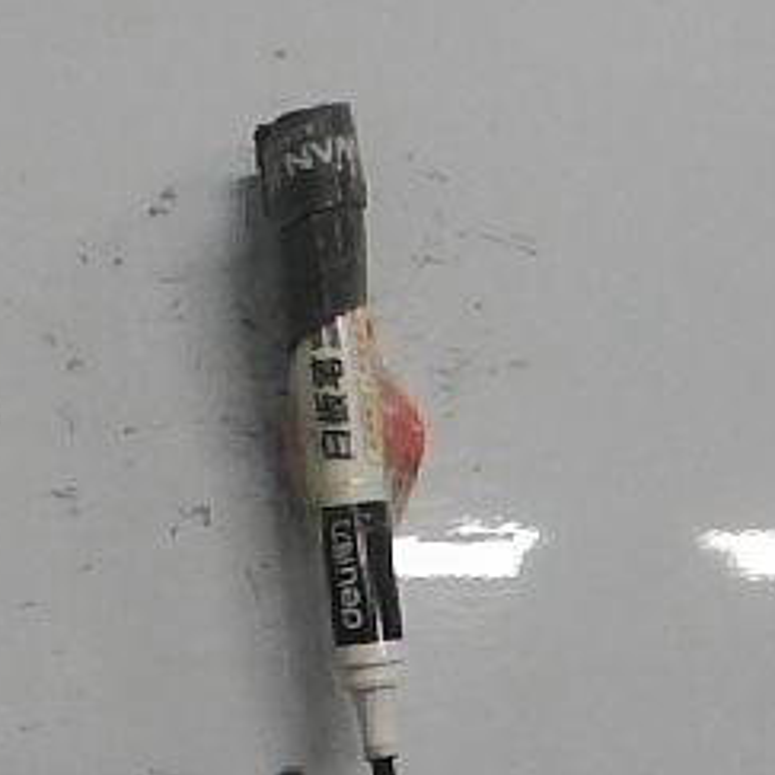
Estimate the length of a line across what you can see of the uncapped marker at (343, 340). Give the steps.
Actual span ~ 13.9 cm
Edge pixels: (314, 108), (398, 769)
Span in pixels = sqrt((398 - 314)**2 + (769 - 108)**2) = 666 px
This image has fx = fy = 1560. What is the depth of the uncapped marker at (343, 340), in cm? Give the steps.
Depth = focal length * actual span / span in pixels = 1560 * 13.9 / 666 = 32.6 cm
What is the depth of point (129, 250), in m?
0.348
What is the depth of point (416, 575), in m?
0.340
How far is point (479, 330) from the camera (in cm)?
34.3
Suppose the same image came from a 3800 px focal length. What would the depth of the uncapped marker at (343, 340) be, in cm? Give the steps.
Depth = focal length * actual span / span in pixels = 3800 * 13.9 / 666 = 79.3 cm
